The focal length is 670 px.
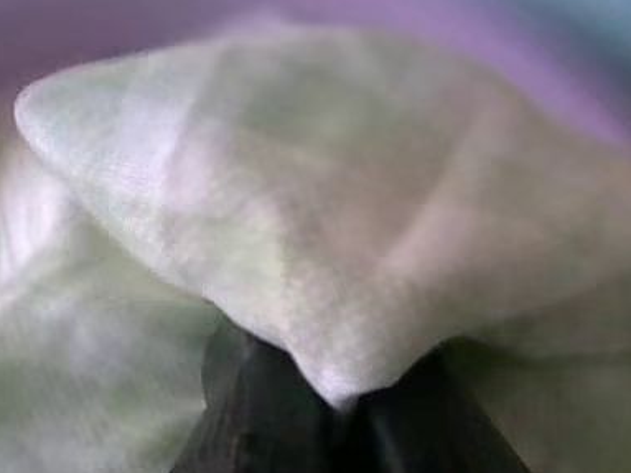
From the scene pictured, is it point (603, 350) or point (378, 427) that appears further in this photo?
point (603, 350)

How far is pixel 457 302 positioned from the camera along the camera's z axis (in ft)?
0.224

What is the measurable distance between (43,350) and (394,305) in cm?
5.8

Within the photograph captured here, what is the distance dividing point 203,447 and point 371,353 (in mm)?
18

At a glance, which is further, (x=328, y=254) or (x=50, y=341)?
(x=50, y=341)

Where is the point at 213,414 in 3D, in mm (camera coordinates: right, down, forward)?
(-10, 17, 64)

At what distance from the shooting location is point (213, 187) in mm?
75

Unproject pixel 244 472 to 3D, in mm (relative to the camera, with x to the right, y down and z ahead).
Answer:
(-7, 22, 60)

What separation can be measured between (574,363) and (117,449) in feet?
0.209

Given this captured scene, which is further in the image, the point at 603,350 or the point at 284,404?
the point at 603,350

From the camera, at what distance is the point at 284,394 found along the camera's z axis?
0.208 feet

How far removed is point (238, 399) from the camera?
6.3 cm

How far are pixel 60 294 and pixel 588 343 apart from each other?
77 mm

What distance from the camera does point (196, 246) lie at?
75 millimetres

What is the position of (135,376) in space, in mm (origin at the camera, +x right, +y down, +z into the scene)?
(-26, 20, 94)

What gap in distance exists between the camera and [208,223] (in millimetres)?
74

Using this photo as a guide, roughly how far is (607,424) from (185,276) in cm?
6.1

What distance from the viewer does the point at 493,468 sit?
6.2 cm

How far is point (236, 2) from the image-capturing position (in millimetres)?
161

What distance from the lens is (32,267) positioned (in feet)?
0.370

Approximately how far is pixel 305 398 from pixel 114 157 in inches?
1.67
